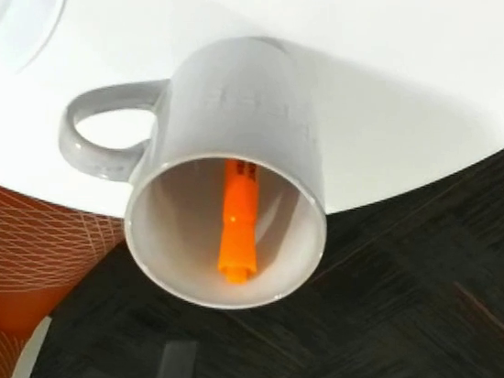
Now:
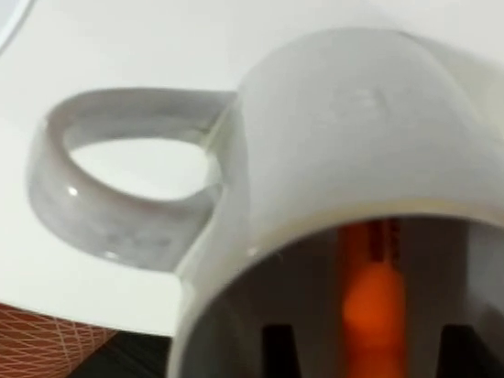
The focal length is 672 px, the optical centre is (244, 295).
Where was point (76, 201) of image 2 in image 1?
[80, 151]
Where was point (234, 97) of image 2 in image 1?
[168, 83]
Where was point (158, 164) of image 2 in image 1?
[135, 115]
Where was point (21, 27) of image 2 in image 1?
[51, 38]
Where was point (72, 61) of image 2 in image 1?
[81, 57]
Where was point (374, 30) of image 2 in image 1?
[252, 39]
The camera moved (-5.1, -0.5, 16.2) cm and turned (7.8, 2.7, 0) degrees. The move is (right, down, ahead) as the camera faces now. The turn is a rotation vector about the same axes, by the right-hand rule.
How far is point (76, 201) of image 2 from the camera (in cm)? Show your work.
In image 1: (80, 151)
Lens distortion: small
With the camera's turn undone = (80, 151) rotated by (-7.8, -2.7, 0) degrees = (50, 243)
Shift in y = 243 - 201 = 42 px
Pixels from centre = 243 - 295 = -52 px
Depth = (focal length * move down - pixels from centre * move ahead) / shift = (672 * (-0.5) - (-52) * 16.2) / 42 = (-336 - (-842.4)) / 42 = 506.4 / 42 = 12.1 cm
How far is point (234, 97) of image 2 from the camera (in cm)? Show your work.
In image 1: (168, 83)
Lens distortion: small
With the camera's turn undone = (168, 83) rotated by (-7.8, -2.7, 0) degrees = (139, 179)
Shift in x = 139 - 234 = -95 px
Pixels from centre = 139 - 244 = -105 px
Depth = (focal length * move right - pixels from centre * move ahead) / shift = (672 * (-5.1) - (-105) * 16.2) / (-95) = (-3427.2 - (-1701)) / (-95) = -1726.2 / (-95) = 18.2 cm
